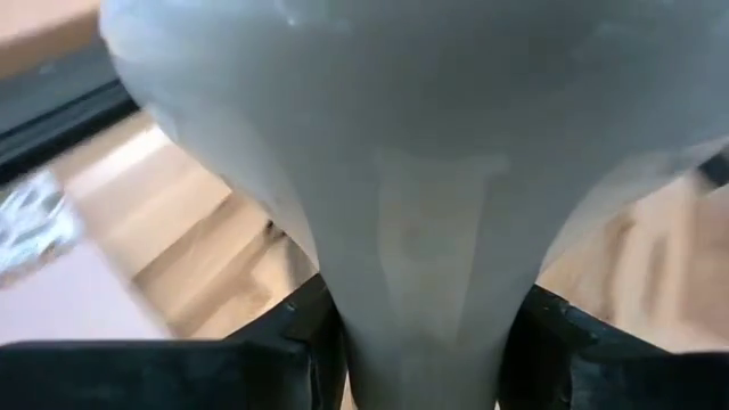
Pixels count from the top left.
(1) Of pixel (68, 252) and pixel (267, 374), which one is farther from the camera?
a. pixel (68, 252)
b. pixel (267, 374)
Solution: a
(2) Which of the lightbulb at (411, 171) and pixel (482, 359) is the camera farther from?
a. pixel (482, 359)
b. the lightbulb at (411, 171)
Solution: a
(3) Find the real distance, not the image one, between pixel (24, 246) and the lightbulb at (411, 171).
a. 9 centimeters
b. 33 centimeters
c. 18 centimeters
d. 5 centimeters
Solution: b
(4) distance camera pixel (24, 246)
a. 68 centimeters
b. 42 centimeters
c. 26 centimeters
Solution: c
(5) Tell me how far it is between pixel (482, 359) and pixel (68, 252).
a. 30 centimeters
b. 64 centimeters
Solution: a
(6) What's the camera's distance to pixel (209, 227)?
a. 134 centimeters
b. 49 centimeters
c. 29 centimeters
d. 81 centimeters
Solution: c
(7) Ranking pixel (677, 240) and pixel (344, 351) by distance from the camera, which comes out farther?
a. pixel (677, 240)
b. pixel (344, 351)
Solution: a
